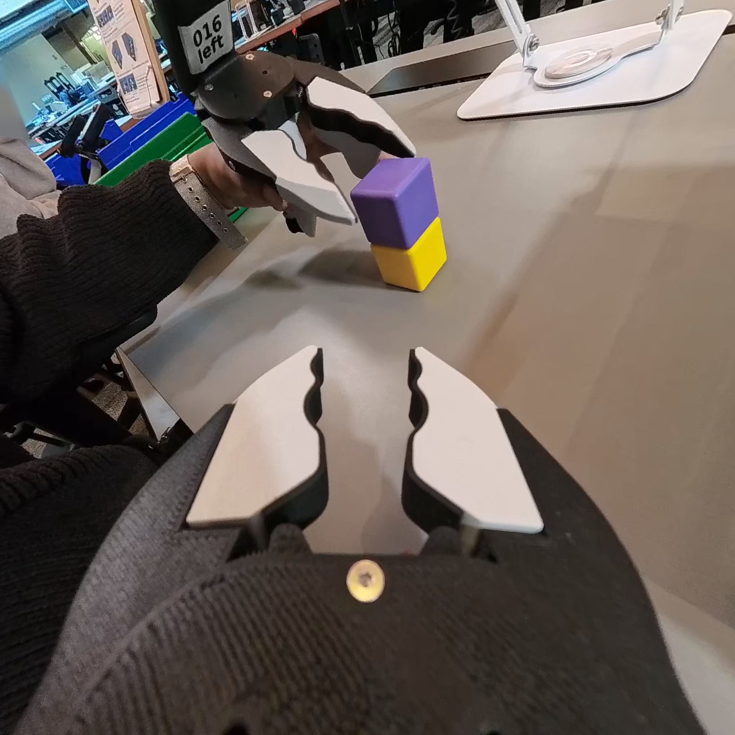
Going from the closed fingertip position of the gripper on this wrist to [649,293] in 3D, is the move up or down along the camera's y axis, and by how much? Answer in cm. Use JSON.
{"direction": "up", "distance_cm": 3.8}

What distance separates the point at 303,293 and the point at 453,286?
0.148 metres

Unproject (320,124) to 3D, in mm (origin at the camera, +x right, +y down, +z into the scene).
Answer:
(-34, -178, 227)

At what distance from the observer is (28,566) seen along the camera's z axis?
0.165 meters

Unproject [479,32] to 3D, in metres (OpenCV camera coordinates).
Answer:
(0.933, -2.783, 2.560)

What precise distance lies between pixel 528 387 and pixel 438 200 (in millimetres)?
228

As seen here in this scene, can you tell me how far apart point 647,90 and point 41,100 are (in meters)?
6.704

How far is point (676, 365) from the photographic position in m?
0.161

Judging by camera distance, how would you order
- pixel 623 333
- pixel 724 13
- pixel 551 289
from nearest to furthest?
pixel 623 333, pixel 551 289, pixel 724 13

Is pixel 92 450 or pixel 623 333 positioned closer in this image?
pixel 623 333

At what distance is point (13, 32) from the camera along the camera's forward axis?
3923 millimetres

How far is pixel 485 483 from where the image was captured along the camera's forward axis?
2.81 inches

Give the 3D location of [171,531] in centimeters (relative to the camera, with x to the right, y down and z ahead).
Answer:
(-3.8, 3.2, 6.0)

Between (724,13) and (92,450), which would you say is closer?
(92,450)

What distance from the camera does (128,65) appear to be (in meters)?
0.921

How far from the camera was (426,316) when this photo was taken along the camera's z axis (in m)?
0.238

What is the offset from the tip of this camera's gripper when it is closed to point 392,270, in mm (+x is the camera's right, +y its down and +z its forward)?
(20, -71, 105)

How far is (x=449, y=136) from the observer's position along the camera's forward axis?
377mm

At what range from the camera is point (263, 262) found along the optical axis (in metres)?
0.374

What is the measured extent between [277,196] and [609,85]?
35.3 cm

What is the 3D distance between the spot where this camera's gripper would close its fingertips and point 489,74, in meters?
0.506

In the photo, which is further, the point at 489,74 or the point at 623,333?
the point at 489,74

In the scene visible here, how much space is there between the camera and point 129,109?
1.025 meters

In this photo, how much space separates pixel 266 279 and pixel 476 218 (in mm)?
227

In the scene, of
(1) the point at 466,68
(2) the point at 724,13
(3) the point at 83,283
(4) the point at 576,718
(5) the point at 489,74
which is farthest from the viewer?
(1) the point at 466,68

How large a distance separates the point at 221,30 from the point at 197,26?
2.0 cm

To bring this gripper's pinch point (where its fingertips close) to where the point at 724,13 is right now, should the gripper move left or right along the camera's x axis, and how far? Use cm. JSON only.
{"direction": "right", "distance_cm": 35.4}
